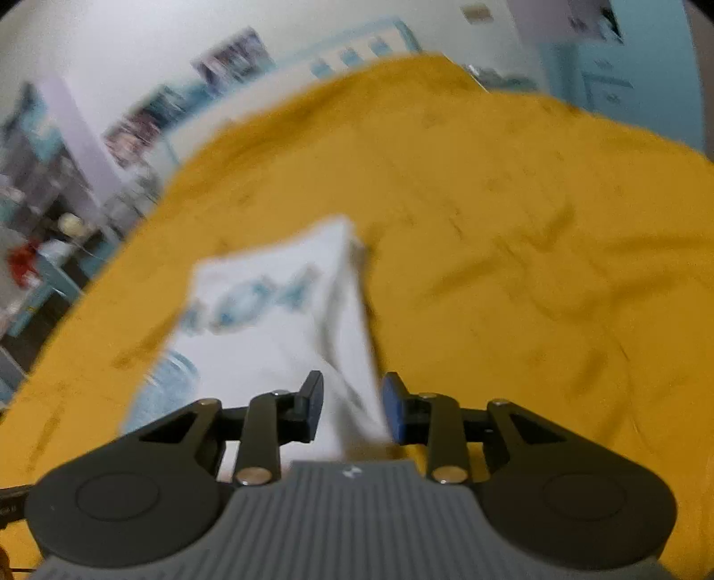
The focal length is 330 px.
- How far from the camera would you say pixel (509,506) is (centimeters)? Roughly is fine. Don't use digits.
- five centimetres
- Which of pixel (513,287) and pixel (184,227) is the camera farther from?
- pixel (184,227)
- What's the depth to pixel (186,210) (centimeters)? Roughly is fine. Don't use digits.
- one hundred twenty-four centimetres
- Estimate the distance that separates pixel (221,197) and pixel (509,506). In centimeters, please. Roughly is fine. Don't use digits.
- one hundred twenty-four centimetres
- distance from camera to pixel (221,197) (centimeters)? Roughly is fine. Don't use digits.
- one hundred eleven centimetres
